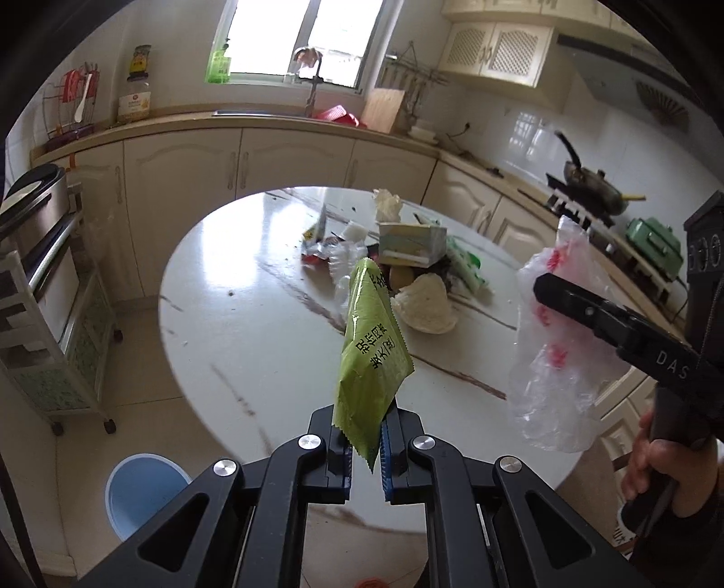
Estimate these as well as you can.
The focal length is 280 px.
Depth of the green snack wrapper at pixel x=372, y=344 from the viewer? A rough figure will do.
0.10 m.
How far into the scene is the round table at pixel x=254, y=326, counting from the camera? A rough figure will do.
0.22 m.
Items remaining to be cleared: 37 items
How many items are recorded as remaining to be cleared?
37 items.
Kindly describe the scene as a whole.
The scene is a kitchen with cream-coloured cabinets, a window above the sink, and a pan near the stove on the right. A white table with brown veining stands in the middle, bearing a pile of packaging and other items, and a light blue bucket or basin sits on the floor. In the foreground, a black gripper grasps a wrapper, while a hand on the right holds a black handle near a translucent plastic bag.
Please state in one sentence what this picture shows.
A black gripper holds a yellow-green wrapper in front of a white table with a pile of assorted items in a kitchen.
